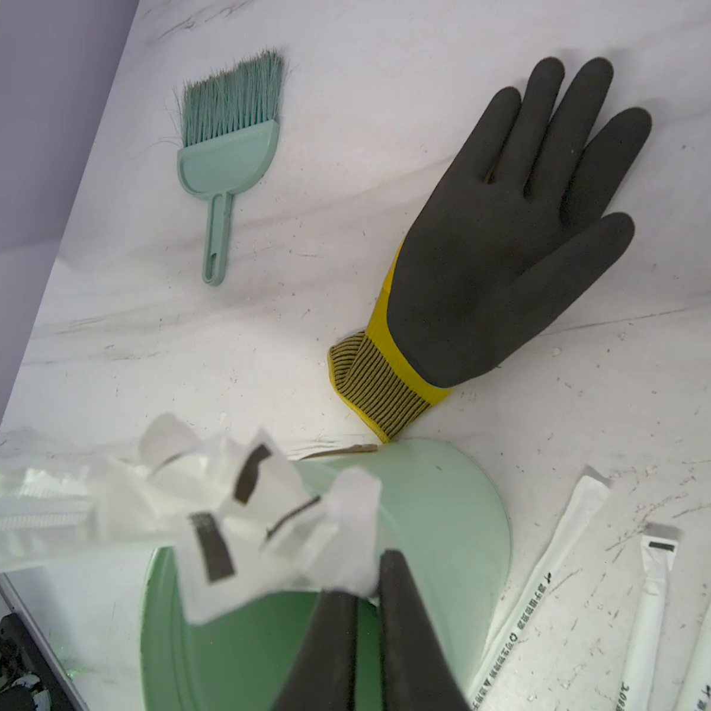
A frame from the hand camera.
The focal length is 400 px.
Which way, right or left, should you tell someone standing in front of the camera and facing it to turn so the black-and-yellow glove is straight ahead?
Left
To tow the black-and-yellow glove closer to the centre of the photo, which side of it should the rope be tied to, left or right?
Left
